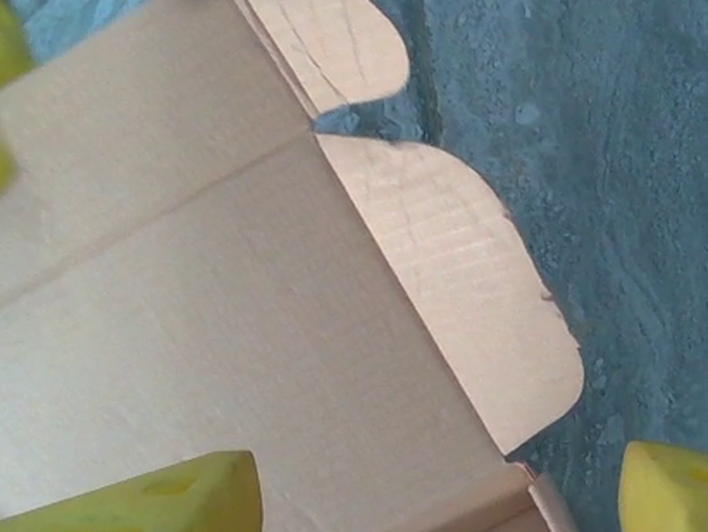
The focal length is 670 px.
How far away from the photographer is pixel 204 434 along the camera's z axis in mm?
177

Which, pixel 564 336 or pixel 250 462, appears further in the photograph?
pixel 564 336

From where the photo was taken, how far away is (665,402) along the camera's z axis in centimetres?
20.4

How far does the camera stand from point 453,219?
146 millimetres

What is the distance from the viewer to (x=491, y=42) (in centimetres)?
28.1

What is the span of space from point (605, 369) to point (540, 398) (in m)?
0.067

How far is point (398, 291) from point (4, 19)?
0.368 ft

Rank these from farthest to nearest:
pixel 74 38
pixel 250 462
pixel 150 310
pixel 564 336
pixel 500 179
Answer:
1. pixel 74 38
2. pixel 500 179
3. pixel 150 310
4. pixel 564 336
5. pixel 250 462

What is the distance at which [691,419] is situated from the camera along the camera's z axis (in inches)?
7.86

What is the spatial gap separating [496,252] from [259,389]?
70 mm

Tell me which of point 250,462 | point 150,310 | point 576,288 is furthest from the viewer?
point 576,288

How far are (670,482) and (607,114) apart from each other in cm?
20.2

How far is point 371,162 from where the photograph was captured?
15.0cm

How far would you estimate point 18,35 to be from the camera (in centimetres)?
16.7

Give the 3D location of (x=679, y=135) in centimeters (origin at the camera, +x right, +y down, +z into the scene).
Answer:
(12.0, -4.8, 23.4)

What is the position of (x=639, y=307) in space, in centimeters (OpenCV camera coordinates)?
(9.6, 1.4, 21.8)

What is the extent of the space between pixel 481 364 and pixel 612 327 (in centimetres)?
7.8

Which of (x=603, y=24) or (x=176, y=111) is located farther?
(x=603, y=24)

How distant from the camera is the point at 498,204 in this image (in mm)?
138

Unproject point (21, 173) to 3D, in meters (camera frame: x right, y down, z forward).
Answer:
(-0.073, -0.021, 0.156)

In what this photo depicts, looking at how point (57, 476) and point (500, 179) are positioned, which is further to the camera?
point (500, 179)

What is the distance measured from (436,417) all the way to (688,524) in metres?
0.108

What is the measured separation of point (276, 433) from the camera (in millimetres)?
177
